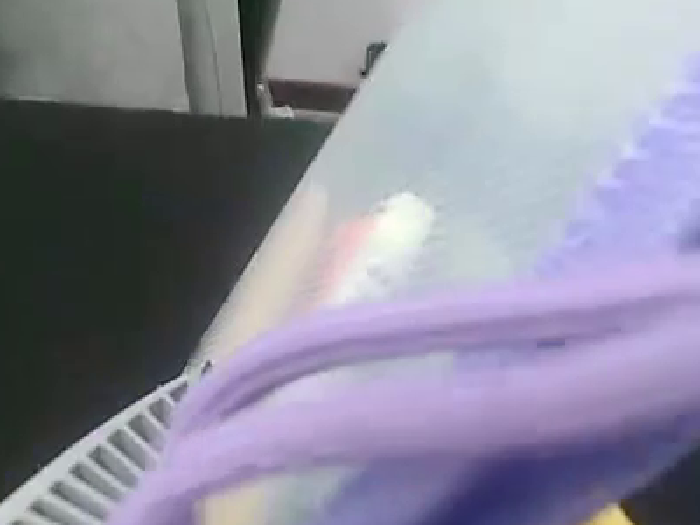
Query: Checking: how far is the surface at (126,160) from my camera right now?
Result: 0.405m.
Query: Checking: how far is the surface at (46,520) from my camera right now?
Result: 0.090m.
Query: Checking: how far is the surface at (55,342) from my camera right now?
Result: 0.304m.
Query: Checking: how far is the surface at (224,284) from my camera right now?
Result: 0.350m.
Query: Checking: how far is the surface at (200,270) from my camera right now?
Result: 0.354m.
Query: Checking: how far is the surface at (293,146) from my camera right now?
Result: 0.451m.
